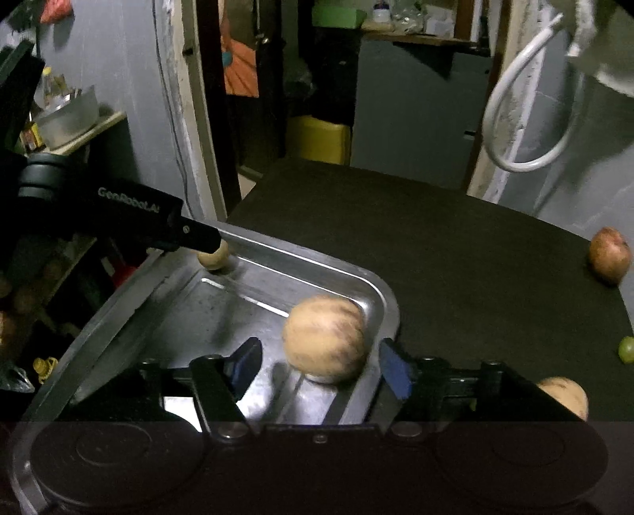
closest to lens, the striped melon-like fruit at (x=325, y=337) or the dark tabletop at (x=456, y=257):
The striped melon-like fruit.
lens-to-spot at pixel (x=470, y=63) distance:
64.0 centimeters.
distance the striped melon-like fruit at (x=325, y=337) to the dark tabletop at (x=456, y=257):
17.1 centimeters.
